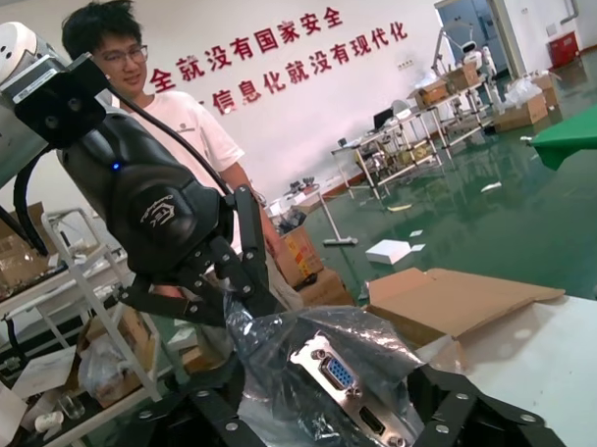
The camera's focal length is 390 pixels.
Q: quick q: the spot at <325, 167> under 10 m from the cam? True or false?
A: True
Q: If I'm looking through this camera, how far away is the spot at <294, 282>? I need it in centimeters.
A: Roughly 199.9 cm.
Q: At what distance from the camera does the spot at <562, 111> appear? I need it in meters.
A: Somewhere near 4.047 m.
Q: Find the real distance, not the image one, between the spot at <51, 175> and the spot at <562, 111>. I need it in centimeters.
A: It comes to 550.9 cm.
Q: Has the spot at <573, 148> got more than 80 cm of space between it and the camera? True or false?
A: True
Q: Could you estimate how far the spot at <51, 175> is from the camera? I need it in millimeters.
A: 4095 mm or so.
